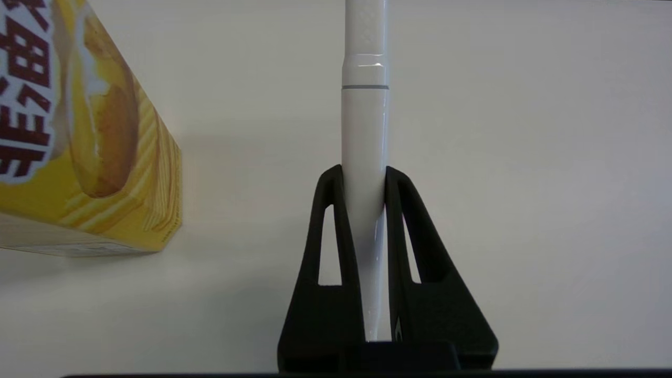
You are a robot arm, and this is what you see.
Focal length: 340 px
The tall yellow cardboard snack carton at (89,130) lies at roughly 8.1 cm from the camera.
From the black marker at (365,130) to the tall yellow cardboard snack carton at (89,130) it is 7.5 cm.
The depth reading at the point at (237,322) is 16.7 cm.
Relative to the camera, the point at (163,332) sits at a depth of 15.8 cm.
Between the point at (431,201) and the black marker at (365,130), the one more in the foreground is the black marker at (365,130).
